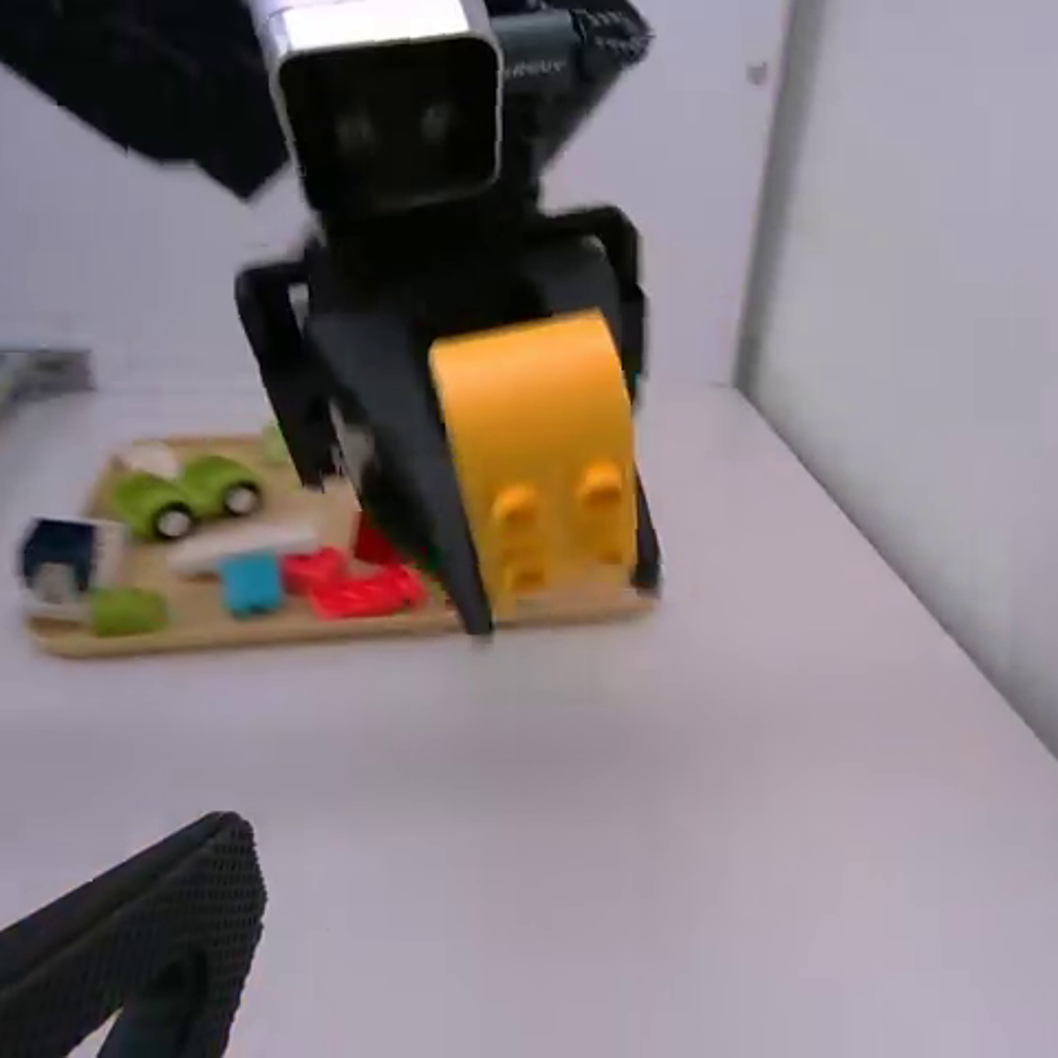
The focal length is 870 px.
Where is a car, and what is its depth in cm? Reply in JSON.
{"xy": [212, 486], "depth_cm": 59.3}
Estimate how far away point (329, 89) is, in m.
0.162
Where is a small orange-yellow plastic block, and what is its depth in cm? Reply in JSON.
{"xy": [536, 413], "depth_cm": 15.2}
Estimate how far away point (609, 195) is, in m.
0.814
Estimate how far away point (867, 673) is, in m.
0.551
